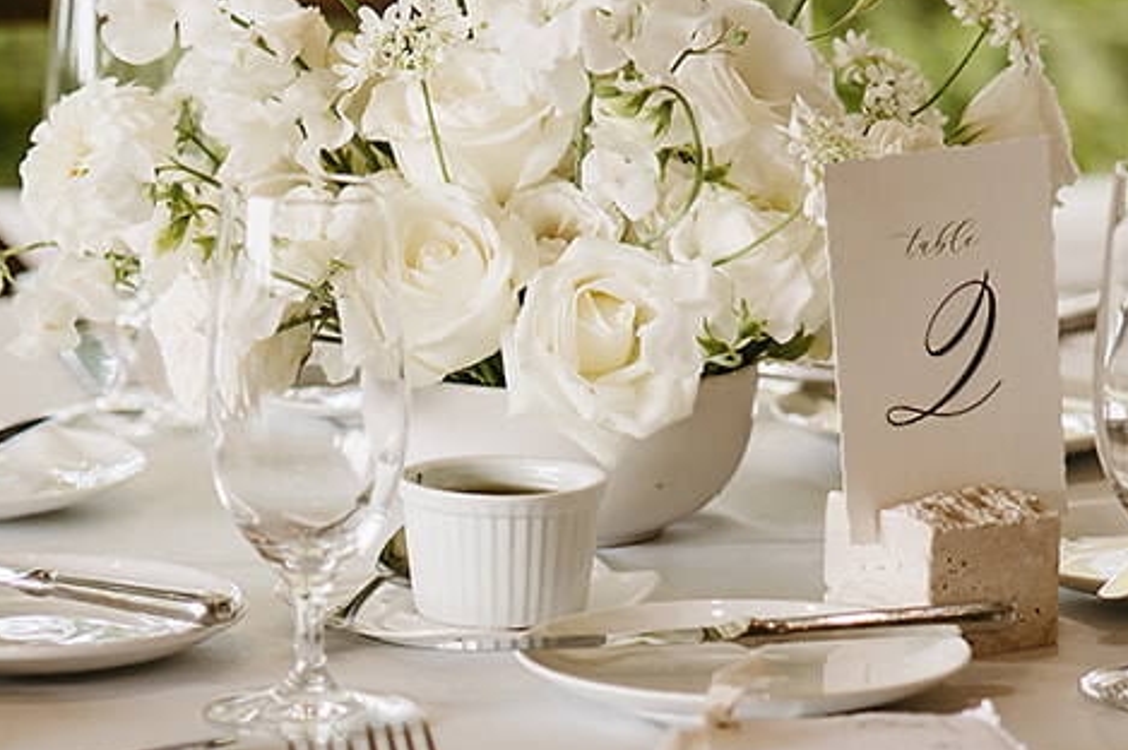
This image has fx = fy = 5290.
| the small white plate @ (749, 664) major axis length | 0.15 m |
| the table number card @ (948, 388) ↔ the small white plate @ (749, 664) distance | 0.15 m |
| the table number card @ (948, 388) long side | 0.17 m |
